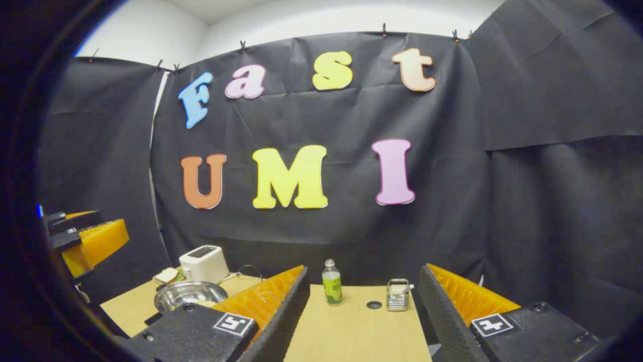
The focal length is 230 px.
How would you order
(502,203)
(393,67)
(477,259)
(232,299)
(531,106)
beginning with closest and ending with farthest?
(232,299) → (531,106) → (502,203) → (477,259) → (393,67)

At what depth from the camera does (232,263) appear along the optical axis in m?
0.985

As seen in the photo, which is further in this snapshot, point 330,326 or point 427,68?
point 427,68

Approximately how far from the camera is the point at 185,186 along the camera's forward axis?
1.055m

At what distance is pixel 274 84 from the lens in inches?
41.23

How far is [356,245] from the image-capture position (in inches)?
36.86

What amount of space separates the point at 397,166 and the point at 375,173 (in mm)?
104

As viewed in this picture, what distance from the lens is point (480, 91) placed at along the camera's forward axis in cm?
79.5

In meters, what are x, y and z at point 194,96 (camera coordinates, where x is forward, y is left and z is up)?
(1.077, 0.786, 0.556)

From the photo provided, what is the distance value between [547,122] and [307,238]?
1107 millimetres

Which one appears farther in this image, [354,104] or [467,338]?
[354,104]

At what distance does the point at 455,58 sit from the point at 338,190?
0.993m

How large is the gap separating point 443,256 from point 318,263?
58.4 cm

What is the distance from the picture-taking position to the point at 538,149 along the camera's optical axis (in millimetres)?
474

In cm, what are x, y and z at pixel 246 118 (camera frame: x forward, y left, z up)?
(103.8, 39.1, 35.5)

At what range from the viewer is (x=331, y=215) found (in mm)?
967

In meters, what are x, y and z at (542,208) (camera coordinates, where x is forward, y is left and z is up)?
(0.462, -0.738, -0.106)

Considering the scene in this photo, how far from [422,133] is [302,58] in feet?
2.599

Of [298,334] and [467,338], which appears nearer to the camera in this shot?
[467,338]

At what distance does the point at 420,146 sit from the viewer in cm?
87.3

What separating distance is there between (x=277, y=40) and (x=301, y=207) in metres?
1.160

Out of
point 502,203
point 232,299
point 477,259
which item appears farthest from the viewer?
point 477,259

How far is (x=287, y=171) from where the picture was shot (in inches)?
39.81
